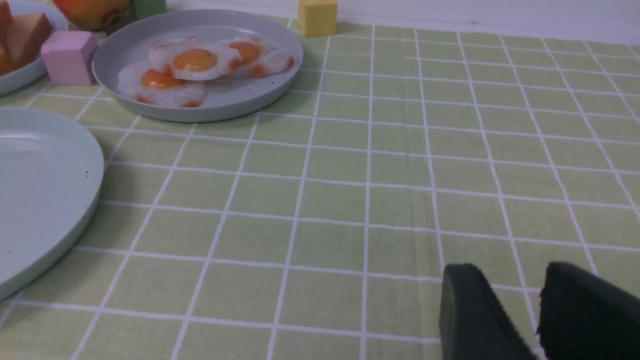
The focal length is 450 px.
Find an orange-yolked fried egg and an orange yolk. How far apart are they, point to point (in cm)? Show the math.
Orange-yolked fried egg: pixel (145, 84), depth ≈ 39.8 cm
Orange yolk: pixel (196, 60), depth ≈ 40.3 cm
Offset in the image plane ≈ 4.8 cm
Depth offset = 40.3 - 39.8 = 0.5 cm
Distance = √(offset in the image plane² + depth offset²) = √(4.8² + 0.5²) = 4.8 cm
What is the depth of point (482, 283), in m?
0.098
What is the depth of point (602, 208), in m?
0.327
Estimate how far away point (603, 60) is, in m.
0.491
